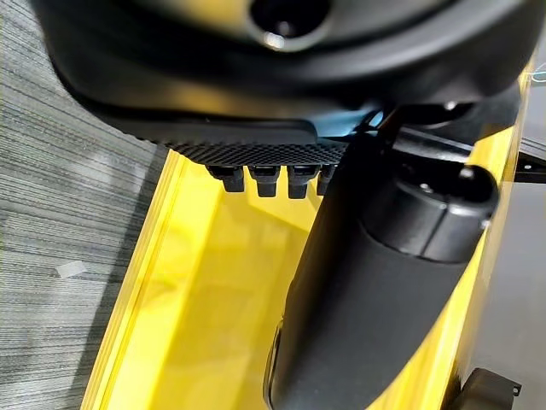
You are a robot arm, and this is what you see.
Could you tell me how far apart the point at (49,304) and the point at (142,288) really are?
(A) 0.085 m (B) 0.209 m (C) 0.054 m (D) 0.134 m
(B) 0.209 m
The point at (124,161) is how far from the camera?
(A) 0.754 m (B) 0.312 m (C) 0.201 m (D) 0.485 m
(D) 0.485 m
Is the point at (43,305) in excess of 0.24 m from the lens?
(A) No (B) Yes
(B) Yes
